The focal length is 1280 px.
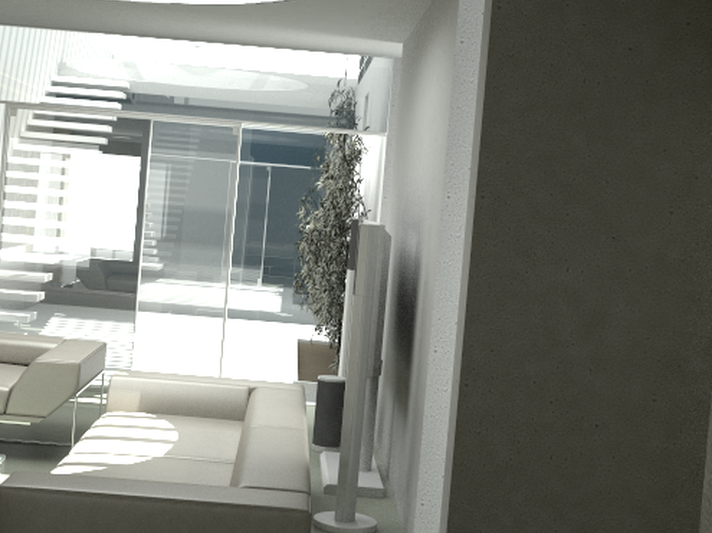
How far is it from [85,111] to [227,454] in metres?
4.65

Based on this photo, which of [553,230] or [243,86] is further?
[243,86]

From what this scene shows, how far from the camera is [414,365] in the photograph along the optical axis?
636 cm

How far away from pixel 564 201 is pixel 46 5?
188 inches

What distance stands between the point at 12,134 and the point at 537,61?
583 centimetres

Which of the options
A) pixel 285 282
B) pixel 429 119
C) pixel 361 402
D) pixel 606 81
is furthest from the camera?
pixel 285 282

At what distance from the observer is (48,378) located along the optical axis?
22.8 ft

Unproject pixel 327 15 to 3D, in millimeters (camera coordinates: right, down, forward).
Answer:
(-177, -1542, 7772)

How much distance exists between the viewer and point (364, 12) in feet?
24.7

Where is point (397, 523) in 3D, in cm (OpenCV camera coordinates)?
(20, 127, 637)

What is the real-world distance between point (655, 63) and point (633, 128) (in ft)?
0.82

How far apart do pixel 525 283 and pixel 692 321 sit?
2.08 feet

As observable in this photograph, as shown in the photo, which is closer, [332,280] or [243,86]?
[243,86]

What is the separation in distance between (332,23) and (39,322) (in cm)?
335

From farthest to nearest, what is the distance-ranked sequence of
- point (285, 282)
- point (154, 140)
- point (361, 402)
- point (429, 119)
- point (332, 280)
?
point (285, 282)
point (332, 280)
point (154, 140)
point (429, 119)
point (361, 402)

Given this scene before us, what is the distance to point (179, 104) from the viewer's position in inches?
379

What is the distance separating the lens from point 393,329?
7.76 meters

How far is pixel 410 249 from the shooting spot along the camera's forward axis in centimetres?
707

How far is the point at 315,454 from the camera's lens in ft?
25.9

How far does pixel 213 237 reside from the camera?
9648mm

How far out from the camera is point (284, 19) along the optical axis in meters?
8.11

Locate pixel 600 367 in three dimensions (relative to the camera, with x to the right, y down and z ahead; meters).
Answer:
(0.90, 0.37, 4.78)

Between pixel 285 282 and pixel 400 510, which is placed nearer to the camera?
pixel 400 510
